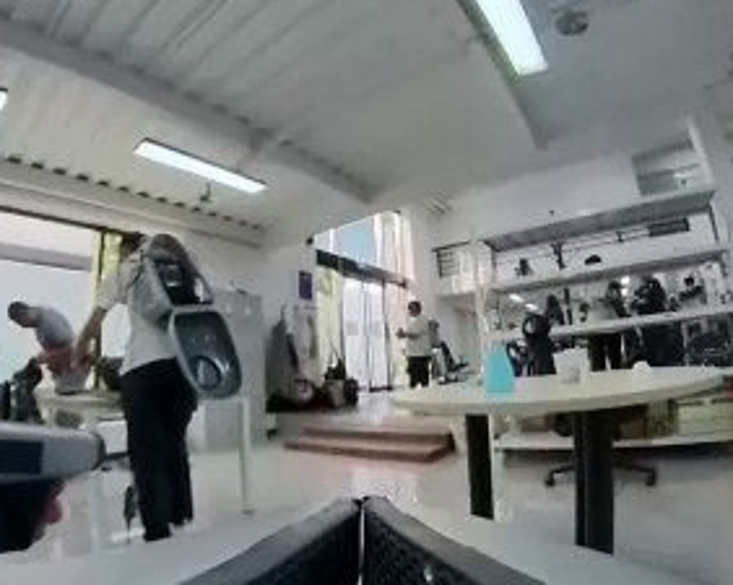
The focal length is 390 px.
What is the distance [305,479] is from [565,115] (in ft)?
12.477

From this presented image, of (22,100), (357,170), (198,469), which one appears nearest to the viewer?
(22,100)

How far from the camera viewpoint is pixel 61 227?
365.0 cm

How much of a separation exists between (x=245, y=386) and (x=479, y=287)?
2970mm

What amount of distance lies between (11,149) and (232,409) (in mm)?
3527

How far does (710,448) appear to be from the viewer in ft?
7.371

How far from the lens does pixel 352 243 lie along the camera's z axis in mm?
5855

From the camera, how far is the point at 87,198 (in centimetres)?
357.0

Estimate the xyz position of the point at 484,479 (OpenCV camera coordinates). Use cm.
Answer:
(38.9, 60.9, 117.6)

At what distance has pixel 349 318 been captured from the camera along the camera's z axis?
5.988m

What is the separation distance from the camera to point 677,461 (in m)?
2.176

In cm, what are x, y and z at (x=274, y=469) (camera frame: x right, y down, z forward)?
(-81.6, 156.8, 322.8)

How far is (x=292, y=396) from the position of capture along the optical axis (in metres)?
5.303

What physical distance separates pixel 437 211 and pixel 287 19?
4.871 meters

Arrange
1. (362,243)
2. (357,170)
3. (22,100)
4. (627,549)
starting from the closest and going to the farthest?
(627,549) < (22,100) < (357,170) < (362,243)

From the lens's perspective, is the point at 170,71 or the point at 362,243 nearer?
the point at 170,71

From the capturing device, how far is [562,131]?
10.754 ft

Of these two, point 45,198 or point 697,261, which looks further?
point 45,198

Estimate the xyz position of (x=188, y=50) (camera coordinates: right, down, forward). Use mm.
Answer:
(-1133, -1569, 2180)

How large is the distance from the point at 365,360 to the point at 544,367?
3.891 meters

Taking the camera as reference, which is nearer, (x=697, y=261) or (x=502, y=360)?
(x=502, y=360)

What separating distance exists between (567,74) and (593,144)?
0.792 metres

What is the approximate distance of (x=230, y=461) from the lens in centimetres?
351.7
